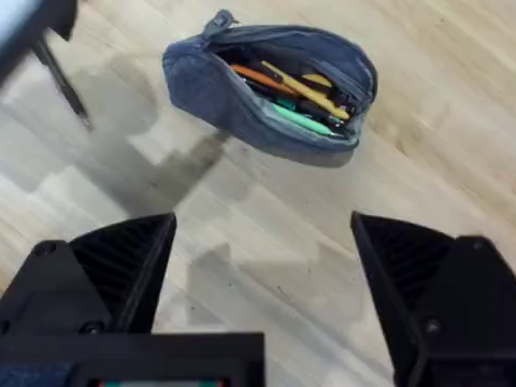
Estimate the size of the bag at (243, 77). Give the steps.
True span ≈ 23.0 cm
Edge pixels: (164, 58), (368, 109)
Span in the image = √((368 - 164)² + (109 - 58)²) = 210 px
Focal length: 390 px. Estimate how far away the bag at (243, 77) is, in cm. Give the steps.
Depth = focal length × true span / span in the image = 390 × 23.0 / 210 = 42.7 cm
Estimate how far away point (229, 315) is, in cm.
43.4
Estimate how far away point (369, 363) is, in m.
0.440
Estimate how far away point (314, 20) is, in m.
0.489
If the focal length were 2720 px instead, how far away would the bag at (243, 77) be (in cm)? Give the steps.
Depth = focal length × true span / span in the image = 2720 × 23.0 / 210 = 297.9 cm
